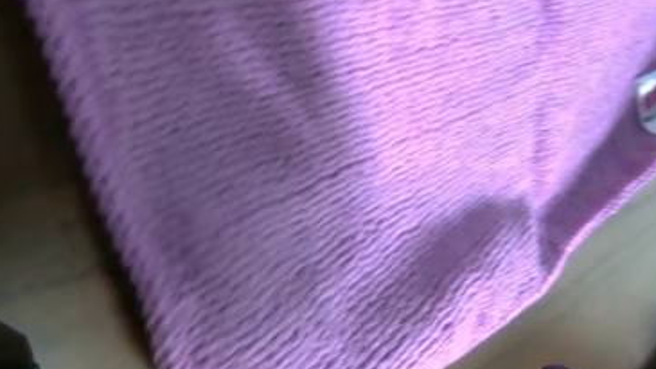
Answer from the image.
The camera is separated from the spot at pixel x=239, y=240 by 10.9 centimeters.
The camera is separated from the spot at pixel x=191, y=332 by 10.0 centimeters.
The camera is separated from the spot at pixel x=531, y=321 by 23.7 centimeters.
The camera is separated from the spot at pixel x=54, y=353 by 9.5 centimeters.
